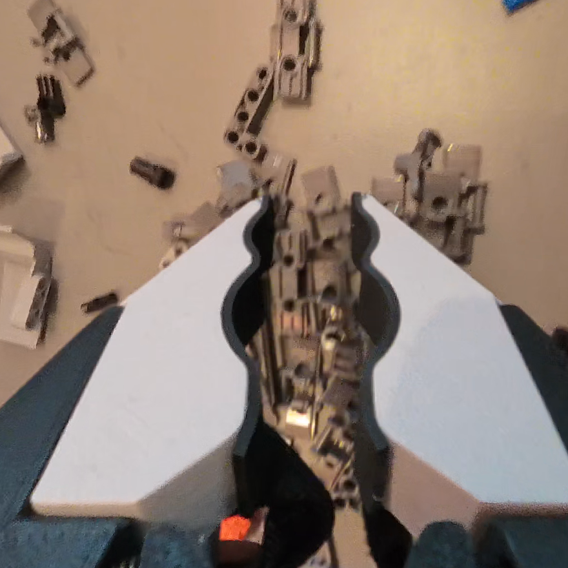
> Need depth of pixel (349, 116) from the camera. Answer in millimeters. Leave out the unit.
180
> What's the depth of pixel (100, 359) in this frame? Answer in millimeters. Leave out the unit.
86
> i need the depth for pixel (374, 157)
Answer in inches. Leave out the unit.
7.0
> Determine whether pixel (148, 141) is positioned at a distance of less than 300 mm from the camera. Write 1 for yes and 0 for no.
1
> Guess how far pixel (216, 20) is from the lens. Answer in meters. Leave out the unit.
0.191
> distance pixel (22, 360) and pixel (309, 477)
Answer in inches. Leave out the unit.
5.5
